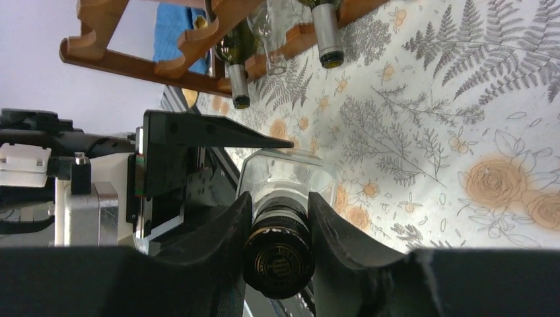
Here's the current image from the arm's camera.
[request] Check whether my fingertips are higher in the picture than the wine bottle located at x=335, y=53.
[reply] no
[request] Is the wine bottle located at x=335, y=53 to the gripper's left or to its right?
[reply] right
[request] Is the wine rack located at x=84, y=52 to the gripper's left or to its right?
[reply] left
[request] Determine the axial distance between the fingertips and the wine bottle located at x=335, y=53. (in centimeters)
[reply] about 22.5 cm
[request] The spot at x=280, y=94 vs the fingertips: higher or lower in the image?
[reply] higher
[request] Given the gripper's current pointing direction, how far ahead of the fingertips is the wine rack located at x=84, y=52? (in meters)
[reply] about 0.261 m
